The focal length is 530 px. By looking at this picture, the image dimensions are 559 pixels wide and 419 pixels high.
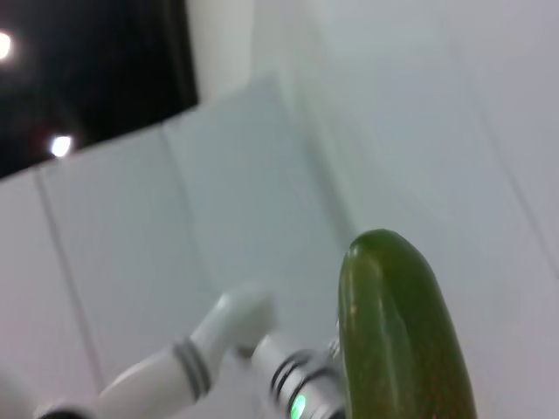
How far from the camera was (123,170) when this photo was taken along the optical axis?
4.166ft

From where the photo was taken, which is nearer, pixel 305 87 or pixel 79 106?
pixel 305 87

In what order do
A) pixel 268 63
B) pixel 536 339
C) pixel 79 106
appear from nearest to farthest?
pixel 536 339 < pixel 268 63 < pixel 79 106

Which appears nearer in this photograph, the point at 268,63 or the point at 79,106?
the point at 268,63

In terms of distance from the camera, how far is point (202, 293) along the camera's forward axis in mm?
1257

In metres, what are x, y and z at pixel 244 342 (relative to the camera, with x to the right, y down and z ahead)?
(-0.040, 0.130, 0.524)

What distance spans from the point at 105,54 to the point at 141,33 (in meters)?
0.30

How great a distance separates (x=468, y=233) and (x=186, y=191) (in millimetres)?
719

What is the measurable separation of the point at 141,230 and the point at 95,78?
9.614ft

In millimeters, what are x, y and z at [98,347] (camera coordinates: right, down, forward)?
(-437, 320, 1246)

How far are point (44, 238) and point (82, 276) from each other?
0.13 m

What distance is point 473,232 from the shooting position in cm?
74.7

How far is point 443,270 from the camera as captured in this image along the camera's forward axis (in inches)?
33.89

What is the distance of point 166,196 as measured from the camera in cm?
127.0

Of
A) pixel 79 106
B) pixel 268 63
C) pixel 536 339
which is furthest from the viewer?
pixel 79 106

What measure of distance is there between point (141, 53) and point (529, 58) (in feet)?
12.04

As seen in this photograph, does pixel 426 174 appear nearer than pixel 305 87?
Yes

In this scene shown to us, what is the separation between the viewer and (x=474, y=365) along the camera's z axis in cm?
86.7

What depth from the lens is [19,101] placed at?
3.81m

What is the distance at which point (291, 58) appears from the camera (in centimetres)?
118.4

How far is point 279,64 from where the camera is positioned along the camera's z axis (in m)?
1.27

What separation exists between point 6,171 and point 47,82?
27.39 inches

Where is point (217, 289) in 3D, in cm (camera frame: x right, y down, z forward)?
(-16.3, 18.6, 125.8)
